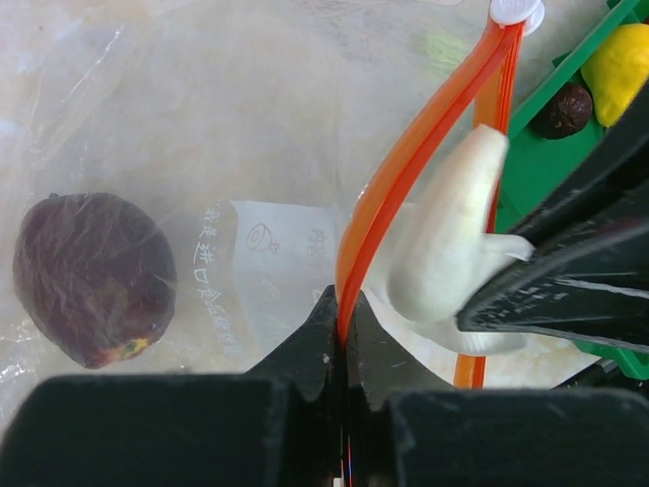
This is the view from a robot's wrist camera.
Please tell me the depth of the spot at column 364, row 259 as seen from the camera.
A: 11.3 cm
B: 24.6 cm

A

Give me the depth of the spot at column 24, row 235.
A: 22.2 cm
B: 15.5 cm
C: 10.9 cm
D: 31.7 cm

A

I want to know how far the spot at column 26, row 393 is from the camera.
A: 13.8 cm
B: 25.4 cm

B

